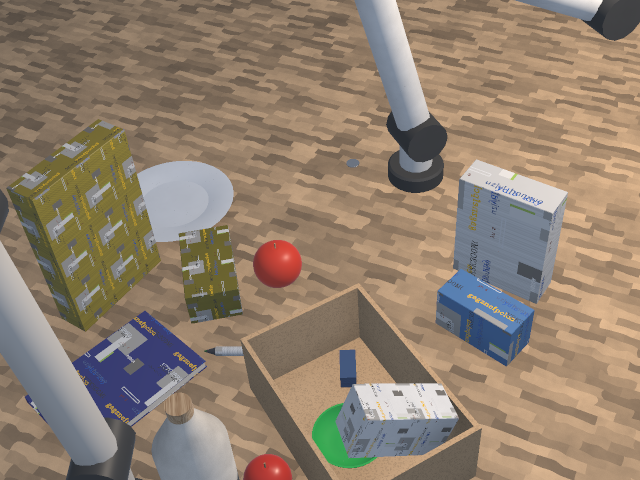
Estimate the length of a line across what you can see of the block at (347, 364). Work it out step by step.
Actual size ≈ 5.6 cm
Endpoints: (347, 350), (348, 386)
Apparent size = sqrt((348 - 347)^2 + (386 - 350)^2) = 36 px
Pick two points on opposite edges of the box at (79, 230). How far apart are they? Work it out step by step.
Actual size ≈ 19.7 cm
Endpoints: (33, 250), (144, 203)
Apparent size = sqrt((144 - 33)^2 + (250 - 203)^2) = 121 px
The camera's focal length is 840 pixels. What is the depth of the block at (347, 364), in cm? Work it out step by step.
Depth = focal length * actual size / apparent size = 840 * 5.6 / 36 = 130.7 cm
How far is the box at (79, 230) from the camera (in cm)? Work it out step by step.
Depth = focal length * actual size / apparent size = 840 * 19.7 / 121 = 136.8 cm
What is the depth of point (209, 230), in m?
1.454
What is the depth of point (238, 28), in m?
2.057
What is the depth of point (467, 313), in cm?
128.1
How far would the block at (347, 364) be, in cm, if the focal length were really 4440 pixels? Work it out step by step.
Depth = focal length * actual size / apparent size = 4440 * 5.6 / 36 = 690.7 cm
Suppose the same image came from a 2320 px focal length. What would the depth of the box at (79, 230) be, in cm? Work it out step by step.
Depth = focal length * actual size / apparent size = 2320 * 19.7 / 121 = 377.7 cm
